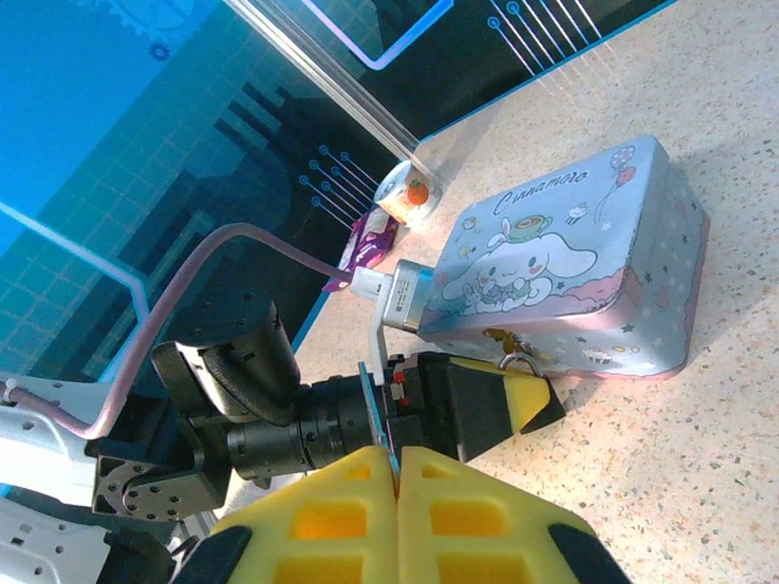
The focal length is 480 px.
Does a rightward nudge carry the padlock at (x=520, y=360) away from the centre or toward the centre of the image?
Options: away from the centre | toward the centre
=> away from the centre
If this photo were rotated 180 degrees, which side would the padlock at (x=520, y=360) be on, right or left?
Options: left | right
=> left
Pushing the tin at (x=572, y=243) leftward: does that bring it nearer the image centre?
Options: no | yes
=> yes
